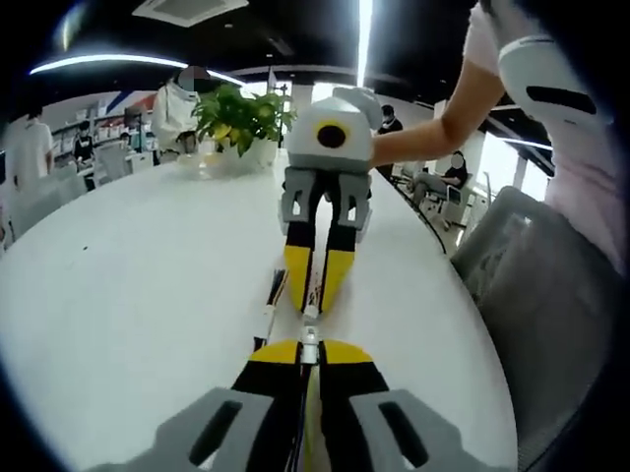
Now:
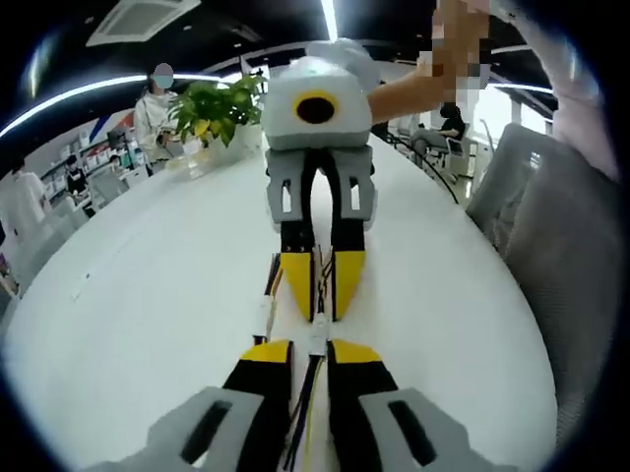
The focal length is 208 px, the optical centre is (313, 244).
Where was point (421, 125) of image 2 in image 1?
[425, 169]
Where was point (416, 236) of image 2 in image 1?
[402, 273]
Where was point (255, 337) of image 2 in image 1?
[256, 339]
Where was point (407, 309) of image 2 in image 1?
[386, 331]
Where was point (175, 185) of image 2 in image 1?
[183, 181]
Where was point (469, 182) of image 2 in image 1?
[461, 230]
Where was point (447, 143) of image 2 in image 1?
[447, 190]
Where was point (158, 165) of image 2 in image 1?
[167, 156]
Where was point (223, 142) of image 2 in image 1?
[238, 151]
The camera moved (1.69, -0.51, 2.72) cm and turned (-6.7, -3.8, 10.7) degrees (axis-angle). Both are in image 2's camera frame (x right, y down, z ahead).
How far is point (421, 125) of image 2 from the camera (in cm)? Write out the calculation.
Same point in image 1: (425, 169)
Lens distortion: too large to triangulate
Depth ≈ 327.8 cm
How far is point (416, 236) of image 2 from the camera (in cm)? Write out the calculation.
Same point in image 1: (402, 273)
Lens distortion: too large to triangulate
Depth ≈ 21.9 cm
